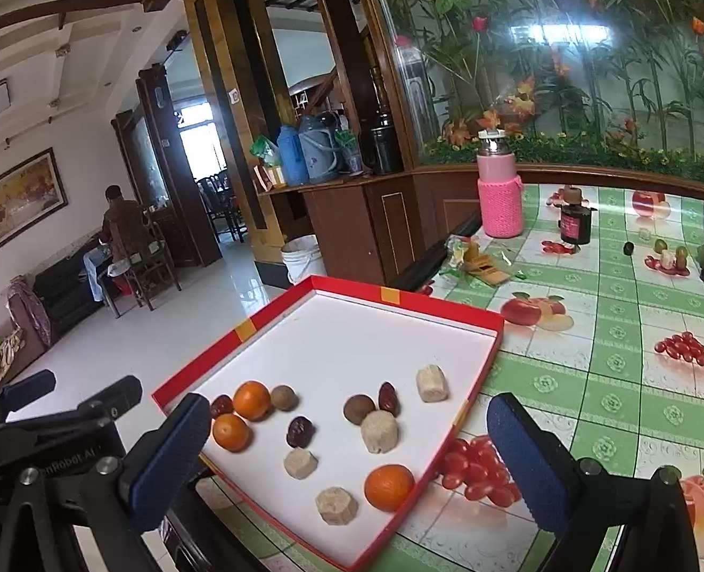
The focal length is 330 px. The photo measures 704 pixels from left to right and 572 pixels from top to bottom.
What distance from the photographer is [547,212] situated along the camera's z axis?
0.574 meters

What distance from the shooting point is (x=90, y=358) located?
2143 mm

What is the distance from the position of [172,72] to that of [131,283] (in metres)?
2.790

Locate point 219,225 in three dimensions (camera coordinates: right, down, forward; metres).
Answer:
(-1.894, -0.893, 4.398)

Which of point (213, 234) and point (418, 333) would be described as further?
point (213, 234)

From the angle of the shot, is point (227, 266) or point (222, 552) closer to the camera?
point (222, 552)

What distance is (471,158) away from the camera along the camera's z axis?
1.305m

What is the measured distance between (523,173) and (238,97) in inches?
67.11

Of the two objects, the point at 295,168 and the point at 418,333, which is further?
the point at 295,168

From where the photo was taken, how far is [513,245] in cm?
49.8

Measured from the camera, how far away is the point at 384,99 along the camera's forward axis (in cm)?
153.0

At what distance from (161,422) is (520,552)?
66.26 inches

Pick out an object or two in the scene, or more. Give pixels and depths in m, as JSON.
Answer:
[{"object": "table", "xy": [618, 378], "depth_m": 0.214}, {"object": "shallow red tray", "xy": [480, 378], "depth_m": 0.240}, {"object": "pink bottle", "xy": [499, 203], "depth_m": 0.497}]

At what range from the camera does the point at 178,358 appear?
183.6 cm

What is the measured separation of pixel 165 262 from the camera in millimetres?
2971

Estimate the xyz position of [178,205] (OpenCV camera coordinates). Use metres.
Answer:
(-1.938, -0.926, 3.235)

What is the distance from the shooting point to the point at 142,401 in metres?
1.494

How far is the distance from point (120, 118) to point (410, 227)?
15.221 ft
